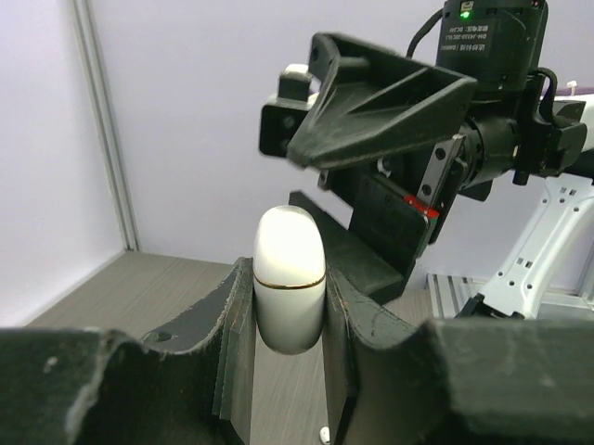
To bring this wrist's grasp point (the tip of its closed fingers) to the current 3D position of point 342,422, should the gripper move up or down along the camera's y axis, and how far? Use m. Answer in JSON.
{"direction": "down", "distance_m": 0.023}

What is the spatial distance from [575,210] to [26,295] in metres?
0.89

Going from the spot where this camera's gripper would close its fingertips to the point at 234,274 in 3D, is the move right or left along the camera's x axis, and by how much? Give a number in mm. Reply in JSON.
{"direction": "left", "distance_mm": 18}

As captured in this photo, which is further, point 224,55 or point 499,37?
point 224,55

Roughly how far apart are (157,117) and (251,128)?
0.22m

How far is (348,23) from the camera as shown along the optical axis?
2.069 feet

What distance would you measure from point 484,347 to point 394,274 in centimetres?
17.2

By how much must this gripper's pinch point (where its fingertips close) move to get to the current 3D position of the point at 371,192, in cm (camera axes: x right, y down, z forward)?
(4.5, -3.6, 5.8)

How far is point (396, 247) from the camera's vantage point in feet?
0.66

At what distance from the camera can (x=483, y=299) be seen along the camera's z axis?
1.463 feet

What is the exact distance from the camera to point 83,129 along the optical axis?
76.2cm

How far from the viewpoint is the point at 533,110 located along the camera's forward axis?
9.79 inches

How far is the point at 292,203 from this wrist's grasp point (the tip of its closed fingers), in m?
0.10

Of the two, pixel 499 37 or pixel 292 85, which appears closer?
pixel 499 37

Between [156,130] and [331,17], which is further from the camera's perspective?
[156,130]

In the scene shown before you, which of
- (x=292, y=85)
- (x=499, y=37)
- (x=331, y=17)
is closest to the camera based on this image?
(x=499, y=37)

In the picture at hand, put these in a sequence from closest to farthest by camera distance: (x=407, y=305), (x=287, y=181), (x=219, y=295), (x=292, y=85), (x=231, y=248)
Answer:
(x=219, y=295) → (x=292, y=85) → (x=407, y=305) → (x=287, y=181) → (x=231, y=248)

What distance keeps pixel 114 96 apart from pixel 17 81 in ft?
0.63

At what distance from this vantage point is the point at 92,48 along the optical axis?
0.73 m

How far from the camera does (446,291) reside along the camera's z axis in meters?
0.73

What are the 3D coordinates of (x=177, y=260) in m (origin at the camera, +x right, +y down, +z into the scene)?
(-0.278, 0.084, 0.842)

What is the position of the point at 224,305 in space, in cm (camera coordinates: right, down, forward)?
(-1.9, 2.1, 9.5)

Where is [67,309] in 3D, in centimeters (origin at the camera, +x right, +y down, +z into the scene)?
(-43.5, 16.0, 68.0)

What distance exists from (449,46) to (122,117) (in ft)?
2.50

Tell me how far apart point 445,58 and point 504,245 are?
617 millimetres

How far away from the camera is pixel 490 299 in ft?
1.44

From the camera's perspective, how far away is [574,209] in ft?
1.39
